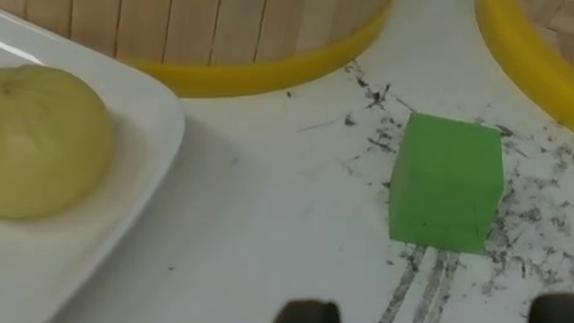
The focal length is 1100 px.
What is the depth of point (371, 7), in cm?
47.9
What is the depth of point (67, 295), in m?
0.335
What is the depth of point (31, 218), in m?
0.360
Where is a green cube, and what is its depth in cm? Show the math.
Pixel: (449, 181)
Edge pixels: (434, 247), (459, 123)
Size in pixels = √((459 - 434)² + (247 - 123)²) = 126 px
True size ≈ 4.6 cm
Distance = focal length × true size / size in pixels = 1100 × 4.6 / 126 = 40.2 cm
